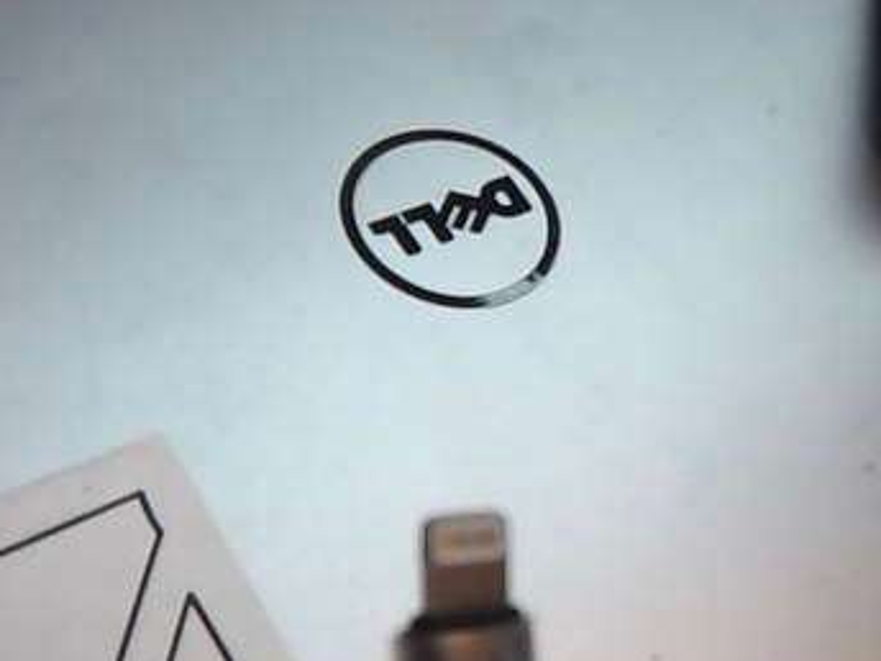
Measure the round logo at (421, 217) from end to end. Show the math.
Actual span ≈ 4.0 cm
Edge pixels: (341, 217), (557, 217)
Span in pixels = 557 − 341 = 216 px
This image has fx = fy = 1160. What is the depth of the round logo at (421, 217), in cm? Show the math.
Distance from the camera = focal length × actual span / span in pixels = 1160 × 4.0 / 216 = 21.5 cm
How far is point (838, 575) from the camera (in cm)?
20.1
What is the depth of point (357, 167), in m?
0.213
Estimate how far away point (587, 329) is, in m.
0.211
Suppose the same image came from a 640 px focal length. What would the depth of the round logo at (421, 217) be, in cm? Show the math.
Distance from the camera = focal length × actual span / span in pixels = 640 × 4.0 / 216 = 11.9 cm
